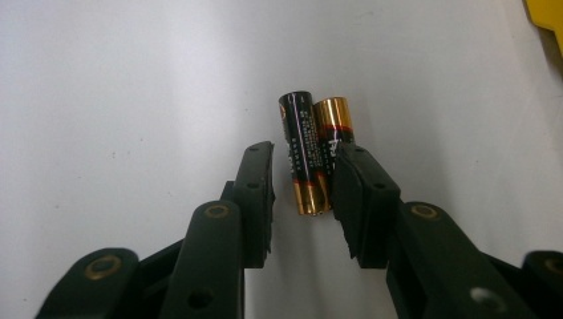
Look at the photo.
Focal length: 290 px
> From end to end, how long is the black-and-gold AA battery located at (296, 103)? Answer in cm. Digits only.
5
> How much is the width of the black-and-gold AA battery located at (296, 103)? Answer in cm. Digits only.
1
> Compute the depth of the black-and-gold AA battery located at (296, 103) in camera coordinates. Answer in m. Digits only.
0.11
